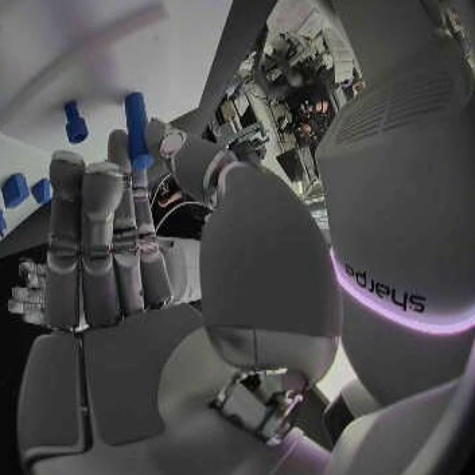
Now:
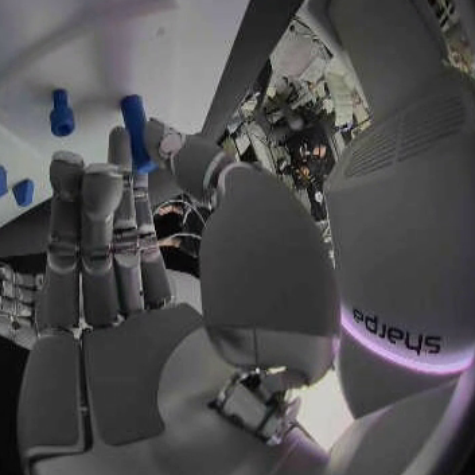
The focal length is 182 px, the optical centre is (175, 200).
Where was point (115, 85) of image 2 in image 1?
[118, 87]
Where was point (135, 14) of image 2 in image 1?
[131, 29]
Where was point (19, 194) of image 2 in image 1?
[38, 193]
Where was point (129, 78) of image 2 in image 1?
[131, 80]
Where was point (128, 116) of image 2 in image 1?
[130, 113]
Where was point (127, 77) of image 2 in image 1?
[128, 79]
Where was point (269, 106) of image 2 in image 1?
[268, 64]
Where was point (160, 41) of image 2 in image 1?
[155, 44]
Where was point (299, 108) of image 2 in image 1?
[298, 64]
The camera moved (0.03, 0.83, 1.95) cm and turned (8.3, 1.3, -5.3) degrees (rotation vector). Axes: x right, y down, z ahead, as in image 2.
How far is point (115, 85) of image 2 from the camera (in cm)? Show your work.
In image 1: (118, 87)
Lens distortion: too large to triangulate
Depth by eye ~ 10.2 cm
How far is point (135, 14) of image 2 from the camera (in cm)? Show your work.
In image 1: (131, 29)
Lens distortion: too large to triangulate
Depth by eye ~ 6.6 cm
